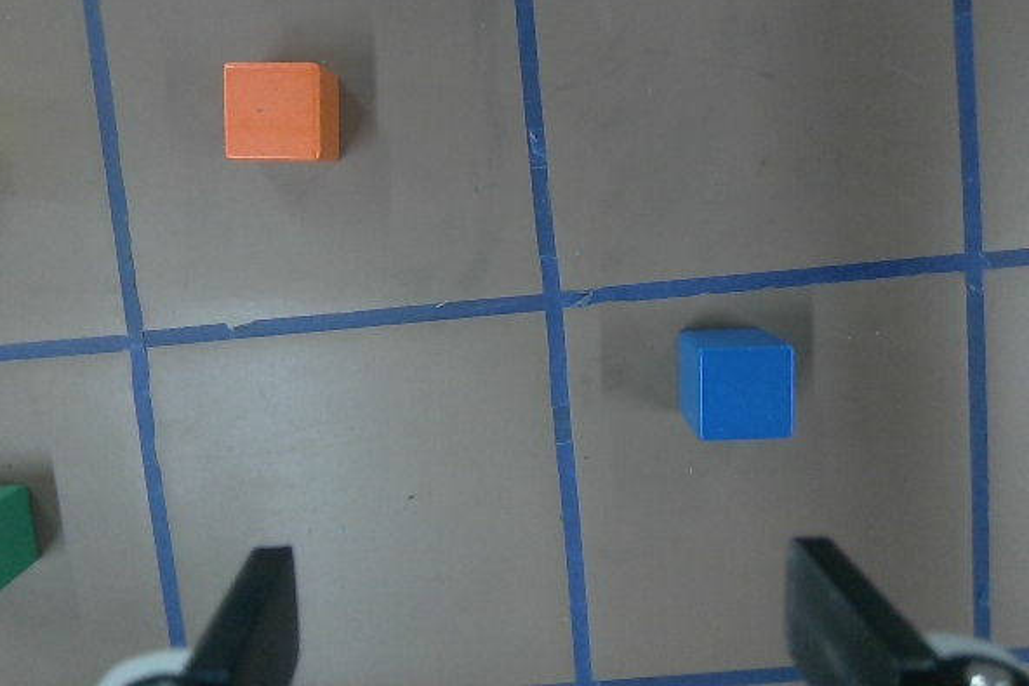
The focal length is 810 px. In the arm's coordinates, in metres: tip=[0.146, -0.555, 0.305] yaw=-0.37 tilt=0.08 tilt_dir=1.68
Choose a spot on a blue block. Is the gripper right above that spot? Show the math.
Blue block: at (734, 372)
Spot straight below the gripper: (518, 347)
Error right in the picture ≈ 0.109 m
Error up in the picture ≈ -0.008 m
Picture right, in the arm's axes = (cos(yaw), sin(yaw)) = (cos(-0.37), sin(-0.37)) = (0.932, -0.362)
Picture up, in the arm's axes = (-sin(yaw), cos(yaw)) = (0.362, 0.932)
Move = error right × picture right + error up × picture up = 0.109 × (0.932, -0.362) + (-0.008) × (0.362, 0.932) = (0.099, -0.047) m
Goal = tip + move = (0.146, -0.555) + (0.099, -0.047) = (0.245, -0.602) m
Length of the move = √(0.099² + (-0.047)²) = 0.110 m
Lined up (within 0.02 m)? 0.110 ≥ 0.02, so no
